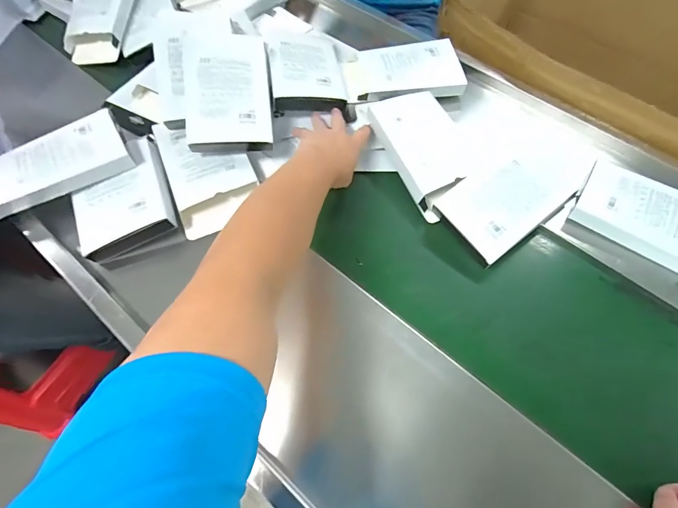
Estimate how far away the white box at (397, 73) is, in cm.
68.1
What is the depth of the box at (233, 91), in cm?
58.7
